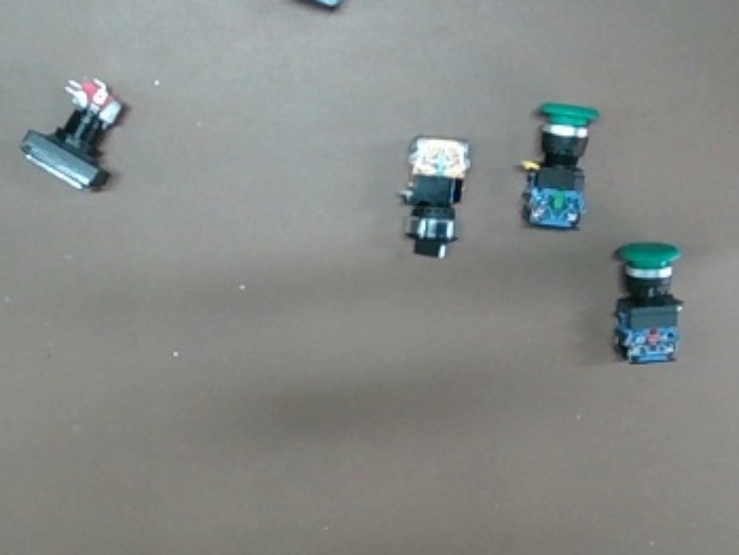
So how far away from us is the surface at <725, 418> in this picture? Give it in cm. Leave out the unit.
60.1

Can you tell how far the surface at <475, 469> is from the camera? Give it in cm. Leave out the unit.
60.0

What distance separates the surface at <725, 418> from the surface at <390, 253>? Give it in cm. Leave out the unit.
27.6

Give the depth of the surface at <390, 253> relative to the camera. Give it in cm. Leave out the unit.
56.5

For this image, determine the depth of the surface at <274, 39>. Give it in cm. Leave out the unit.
53.5

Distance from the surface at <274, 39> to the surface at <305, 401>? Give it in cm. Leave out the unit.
24.8

